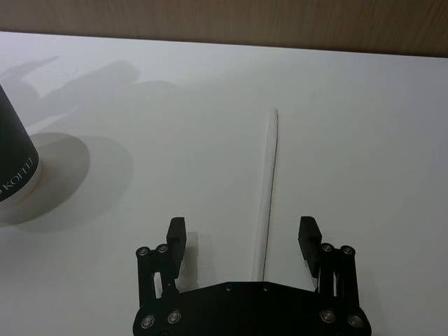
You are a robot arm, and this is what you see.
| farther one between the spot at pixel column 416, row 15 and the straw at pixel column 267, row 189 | spot at pixel column 416, row 15 |
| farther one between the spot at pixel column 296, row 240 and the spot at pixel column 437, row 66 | spot at pixel column 437, row 66 |
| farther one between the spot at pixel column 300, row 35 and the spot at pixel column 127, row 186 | spot at pixel column 300, row 35 |
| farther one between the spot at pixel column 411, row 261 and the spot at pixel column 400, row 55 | spot at pixel column 400, row 55 |
